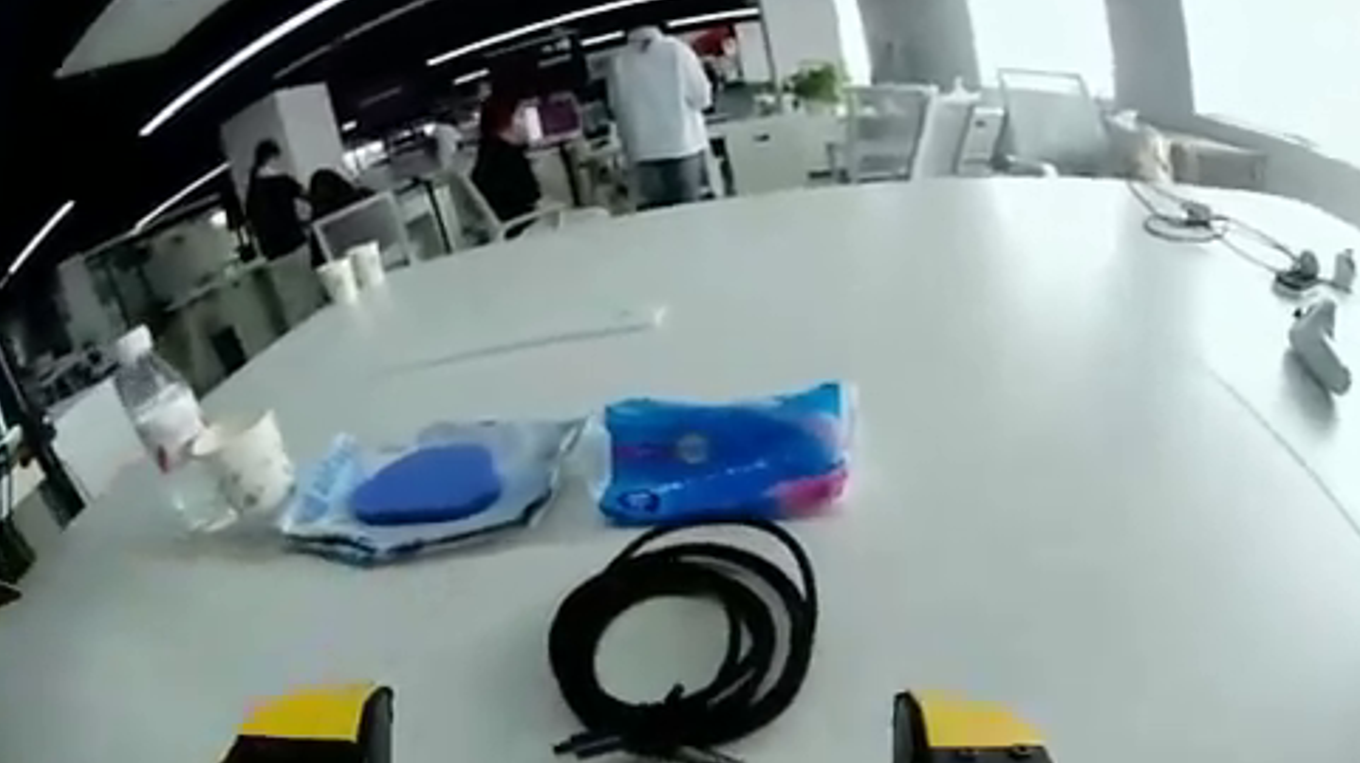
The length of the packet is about 0.131 m.
